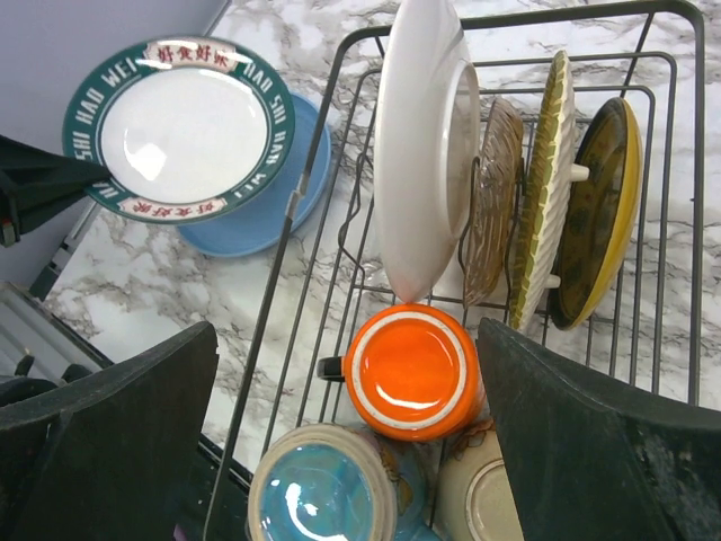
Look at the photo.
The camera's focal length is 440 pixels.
Would you mind estimating how wide the green-rimmed white plate located at (186, 117) is? Roughly is fine.
199 millimetres
Any idea how wide the orange mug is? Roughly is fine.
80 millimetres
Give the depth of the dish rack relative to the camera. Roughly is fine.
426 millimetres
Given the small yellow dark-rimmed plate located at (604, 202) and the green-rimmed white plate located at (186, 117), return the one closer to the camera.
The small yellow dark-rimmed plate
